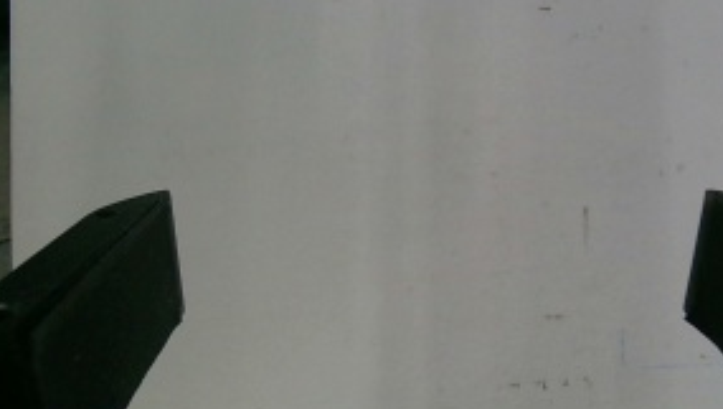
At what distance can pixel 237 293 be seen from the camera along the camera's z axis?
0.229 metres

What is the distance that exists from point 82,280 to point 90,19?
20.0 cm

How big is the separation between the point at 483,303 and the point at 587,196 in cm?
6.1

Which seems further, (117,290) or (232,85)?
(232,85)

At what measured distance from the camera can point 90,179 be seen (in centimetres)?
23.2

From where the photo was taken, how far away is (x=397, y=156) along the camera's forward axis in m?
0.225

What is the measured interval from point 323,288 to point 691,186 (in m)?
0.155

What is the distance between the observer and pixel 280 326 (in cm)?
22.8

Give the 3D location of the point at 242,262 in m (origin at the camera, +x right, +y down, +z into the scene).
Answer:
(-0.049, 0.024, 0.229)

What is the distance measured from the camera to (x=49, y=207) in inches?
9.18

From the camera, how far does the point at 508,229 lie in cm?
22.3

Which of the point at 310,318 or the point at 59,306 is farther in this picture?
the point at 310,318

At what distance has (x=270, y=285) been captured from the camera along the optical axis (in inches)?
9.00

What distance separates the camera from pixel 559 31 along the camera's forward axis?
22.1cm

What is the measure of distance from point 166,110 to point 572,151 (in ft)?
0.551

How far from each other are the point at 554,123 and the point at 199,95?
0.147 m

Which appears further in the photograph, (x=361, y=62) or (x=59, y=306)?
(x=361, y=62)

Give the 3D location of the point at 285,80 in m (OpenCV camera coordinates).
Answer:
(-0.031, -0.051, 0.227)

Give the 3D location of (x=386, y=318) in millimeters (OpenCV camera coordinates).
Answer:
(10, 46, 226)

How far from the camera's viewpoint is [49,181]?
23.3cm

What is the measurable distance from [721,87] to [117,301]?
23.7 cm
